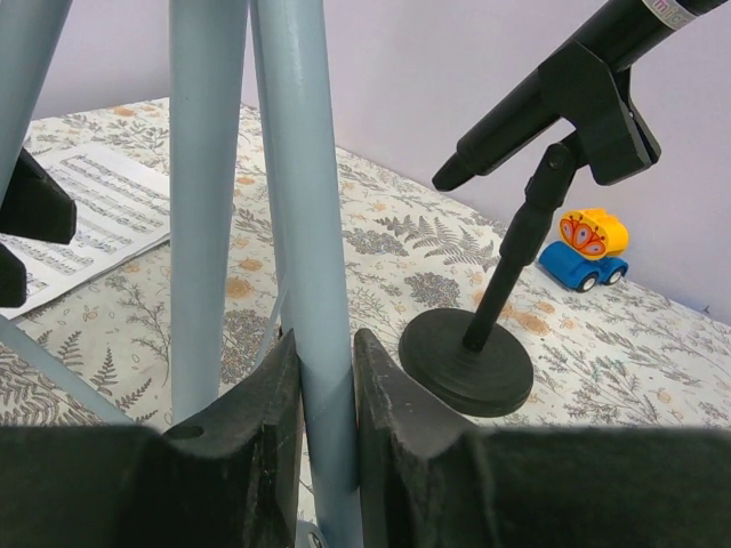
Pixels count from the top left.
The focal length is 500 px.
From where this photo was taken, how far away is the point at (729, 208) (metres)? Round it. 0.53
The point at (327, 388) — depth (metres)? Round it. 0.11
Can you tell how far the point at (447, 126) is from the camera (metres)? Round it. 0.64
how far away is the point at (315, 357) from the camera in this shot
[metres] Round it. 0.11
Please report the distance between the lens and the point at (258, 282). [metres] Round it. 0.44
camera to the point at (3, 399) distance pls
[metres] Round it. 0.29
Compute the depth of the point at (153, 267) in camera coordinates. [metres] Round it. 0.42
